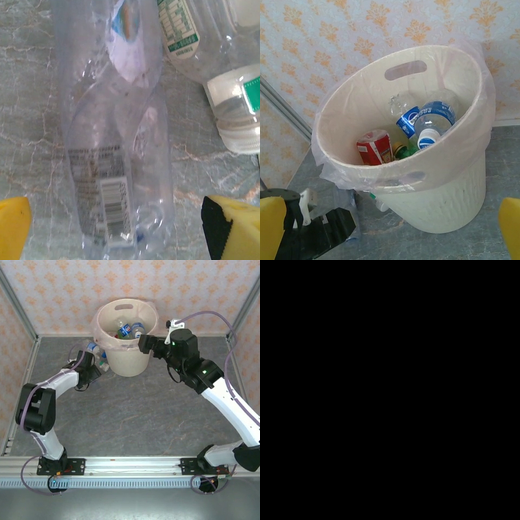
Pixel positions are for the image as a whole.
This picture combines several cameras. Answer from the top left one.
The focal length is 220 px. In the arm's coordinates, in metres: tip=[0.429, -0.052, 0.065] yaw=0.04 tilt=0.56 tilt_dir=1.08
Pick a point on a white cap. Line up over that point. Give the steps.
White cap: pixel (254, 128)
Going straight down, the gripper lands at: (114, 207)
Offset right in the image ≈ 0.094 m
Offset up in the image ≈ 0.033 m
Image right, in the arm's axes = (cos(yaw), sin(yaw)) = (cos(0.04), sin(0.04)) = (0.999, 0.040)
Image up, in the arm's axes = (-sin(yaw), cos(yaw)) = (-0.040, 0.999)
Move = offset right * image right + offset up * image up = 0.094 * (0.999, 0.040) + 0.033 * (-0.040, 0.999) = (0.093, 0.037) m
Target = tip + move = (0.429, -0.052) + (0.093, 0.037) = (0.522, -0.015) m
Distance to move = sqrt(0.093^2 + 0.037^2) = 0.100 m
Lined up already (within 0.02 m)? 0.100 >= 0.02, so no
